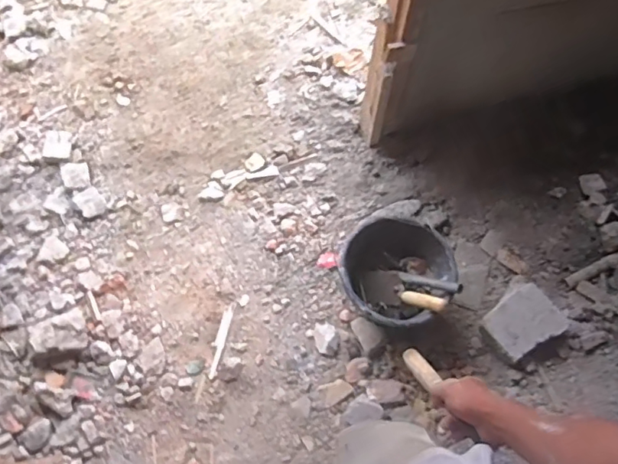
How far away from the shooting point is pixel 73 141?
1.588 meters

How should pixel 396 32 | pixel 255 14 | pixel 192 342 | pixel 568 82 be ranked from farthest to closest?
pixel 255 14
pixel 568 82
pixel 192 342
pixel 396 32

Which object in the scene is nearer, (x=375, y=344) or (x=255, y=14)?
(x=375, y=344)

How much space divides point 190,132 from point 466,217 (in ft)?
2.728

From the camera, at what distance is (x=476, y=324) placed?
1.382 metres

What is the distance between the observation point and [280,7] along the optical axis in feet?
6.119

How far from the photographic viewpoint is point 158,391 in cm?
131.1

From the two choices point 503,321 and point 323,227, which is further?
point 323,227

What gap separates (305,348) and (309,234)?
31.3cm

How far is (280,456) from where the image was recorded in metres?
1.264

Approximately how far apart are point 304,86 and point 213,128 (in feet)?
1.024

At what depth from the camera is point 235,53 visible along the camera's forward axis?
1.748 m

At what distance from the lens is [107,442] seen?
125.0cm

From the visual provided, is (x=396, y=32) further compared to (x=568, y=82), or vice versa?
(x=568, y=82)

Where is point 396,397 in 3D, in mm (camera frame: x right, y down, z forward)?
(207, 391, 1295)

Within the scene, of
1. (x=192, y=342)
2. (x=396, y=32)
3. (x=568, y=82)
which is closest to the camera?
(x=396, y=32)

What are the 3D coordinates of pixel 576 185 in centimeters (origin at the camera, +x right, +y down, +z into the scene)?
(74.0, -12.8, 151.8)

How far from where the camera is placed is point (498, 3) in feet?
3.999

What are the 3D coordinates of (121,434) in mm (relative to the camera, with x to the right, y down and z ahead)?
(-431, 466, 1262)

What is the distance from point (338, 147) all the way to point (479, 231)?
463 millimetres

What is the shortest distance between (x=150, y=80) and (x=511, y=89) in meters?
1.078

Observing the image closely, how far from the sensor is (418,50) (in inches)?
50.12

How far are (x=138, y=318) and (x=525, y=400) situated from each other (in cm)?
96.2
